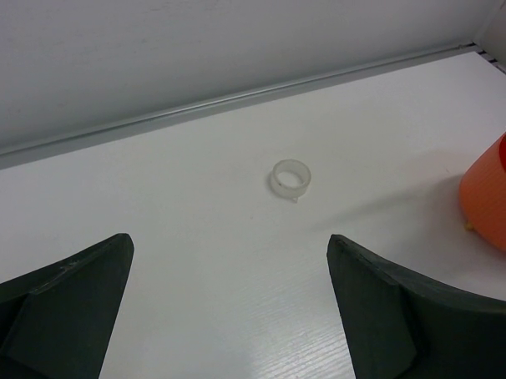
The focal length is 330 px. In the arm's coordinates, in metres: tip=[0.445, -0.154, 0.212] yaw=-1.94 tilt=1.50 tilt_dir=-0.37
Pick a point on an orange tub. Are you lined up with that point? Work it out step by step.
Orange tub: pixel (483, 185)
Where the gripper would land if it went straight down: (225, 343)
Offset right in the picture ≈ 0.291 m
Offset up in the picture ≈ 0.159 m
Picture right, in the arm's axes = (cos(yaw), sin(yaw)) = (cos(-1.94), sin(-1.94)) = (-0.361, -0.933)
Picture up, in the arm's axes = (-sin(yaw), cos(yaw)) = (0.933, -0.361)
Move = offset right × picture right + offset up × picture up = 0.291 × (-0.361, -0.933) + 0.159 × (0.933, -0.361) = (0.043, -0.329) m
Target = tip + move = (0.445, -0.154) + (0.043, -0.329) = (0.488, -0.483) m
Distance to move = √(0.043² + (-0.329)²) = 0.332 m
Lined up (within 0.02 m)? 0.332 ≥ 0.02, so no
